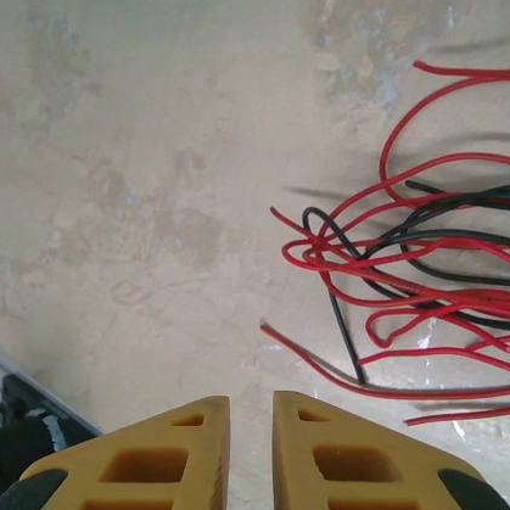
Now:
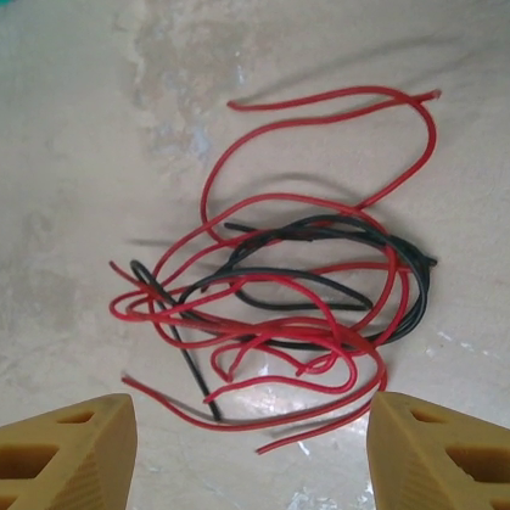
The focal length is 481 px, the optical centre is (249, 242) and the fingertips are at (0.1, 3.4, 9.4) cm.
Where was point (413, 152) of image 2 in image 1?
out of view
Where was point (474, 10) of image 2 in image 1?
out of view
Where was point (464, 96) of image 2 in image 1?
out of view
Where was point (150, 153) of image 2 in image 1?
[326, 99]
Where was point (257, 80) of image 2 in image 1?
[471, 26]
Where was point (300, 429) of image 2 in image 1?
[458, 407]
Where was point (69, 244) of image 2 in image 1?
[221, 185]
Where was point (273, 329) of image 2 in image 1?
[473, 299]
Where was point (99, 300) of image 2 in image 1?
[245, 244]
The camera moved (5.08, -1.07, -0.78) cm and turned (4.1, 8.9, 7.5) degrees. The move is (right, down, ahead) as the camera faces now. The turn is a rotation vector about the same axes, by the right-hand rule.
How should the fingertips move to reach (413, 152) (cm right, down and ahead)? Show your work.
Same point in image 1: out of view, so can't triangulate
Depth by eye ≈ 21.8 cm
Right of the camera = (x - centre x) * depth / focal length = (413 - 249) * 21.8 / 481 = 7.4 cm
Down from the camera = (y - centre y) * depth / focal length = (152 - 242) * 21.8 / 481 = -4.1 cm
Offset = (right, down, depth) - fingertips = (7.4, -4.1, 21.8) - (0.1, 3.4, 9.4) = (7.3, -7.5, 12.4) cm
Is that point where the fingertips would close? no
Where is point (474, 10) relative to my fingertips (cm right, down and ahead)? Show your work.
Same point in image 1: out of view, so can't triangulate
Depth by eye ≈ 20.1 cm
Right of the camera = (x - centre x) * depth / focal length = (474 - 249) * 20.1 / 481 = 9.4 cm
Down from the camera = (y - centre y) * depth / focal length = (10 - 242) * 20.1 / 481 = -9.7 cm
Offset = (right, down, depth) - fingertips = (9.4, -9.7, 20.1) - (0.1, 3.4, 9.4) = (9.3, -13.1, 10.7) cm
Is that point where the fingertips would close? no
